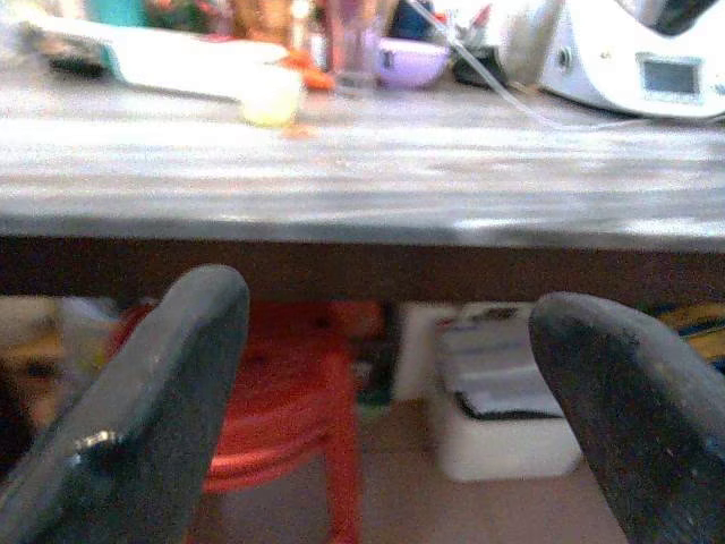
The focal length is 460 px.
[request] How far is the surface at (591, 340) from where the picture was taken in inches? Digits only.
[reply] 3.2
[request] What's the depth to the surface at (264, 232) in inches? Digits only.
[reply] 12.0
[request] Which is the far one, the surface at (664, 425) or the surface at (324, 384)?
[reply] surface at (324, 384)
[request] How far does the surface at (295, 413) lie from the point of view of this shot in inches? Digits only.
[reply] 20.4
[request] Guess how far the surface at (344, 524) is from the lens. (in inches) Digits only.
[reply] 27.3
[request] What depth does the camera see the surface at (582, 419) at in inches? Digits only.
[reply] 3.4
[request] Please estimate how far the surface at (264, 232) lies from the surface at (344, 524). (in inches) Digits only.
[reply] 22.3
